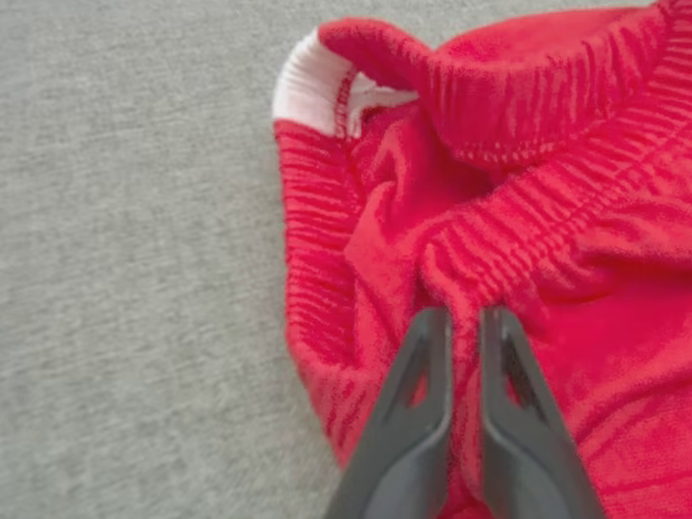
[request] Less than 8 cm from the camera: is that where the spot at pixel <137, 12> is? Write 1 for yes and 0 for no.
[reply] 0
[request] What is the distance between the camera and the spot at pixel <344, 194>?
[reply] That's 12.1 cm.
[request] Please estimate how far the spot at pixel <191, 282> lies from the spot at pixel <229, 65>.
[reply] Estimated: 6.8 cm.
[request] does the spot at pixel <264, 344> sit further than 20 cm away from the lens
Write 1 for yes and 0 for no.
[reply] 0
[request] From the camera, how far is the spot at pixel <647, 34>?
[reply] Around 10.8 cm.
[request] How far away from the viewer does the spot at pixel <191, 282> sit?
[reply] Close to 12.0 cm.
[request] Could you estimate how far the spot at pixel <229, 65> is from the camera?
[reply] Depth: 16.4 cm.
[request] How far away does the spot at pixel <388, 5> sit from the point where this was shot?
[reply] About 18.4 cm from the camera.
